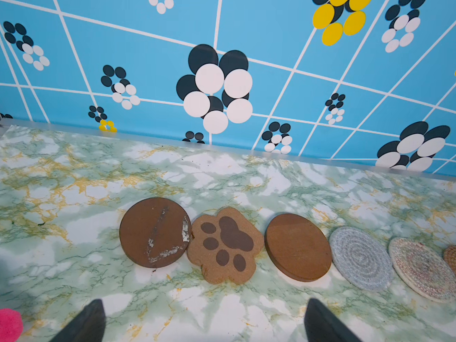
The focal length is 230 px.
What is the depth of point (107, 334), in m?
0.283
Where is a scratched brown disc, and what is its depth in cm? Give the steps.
Position in the image: (156, 225)
Edge pixels: (120, 239), (190, 225)
Size in pixels = √((190 - 120)² + (239 - 225)²) = 71 px
Real size ≈ 11.1 cm
Distance from the camera = focal length · real size / size in pixels = 230 · 11.1 / 71 = 36.0 cm
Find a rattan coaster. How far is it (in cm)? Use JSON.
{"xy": [421, 268], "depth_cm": 39.3}
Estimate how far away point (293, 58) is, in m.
0.422
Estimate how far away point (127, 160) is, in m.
0.464
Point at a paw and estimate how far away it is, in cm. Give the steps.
Position in the image: (227, 243)
Edge pixels: (202, 270), (249, 222)
Size in pixels = √((249 - 202)² + (270 - 222)²) = 67 px
Real size ≈ 11.4 cm
Distance from the camera = focal length · real size / size in pixels = 230 · 11.4 / 67 = 39.1 cm
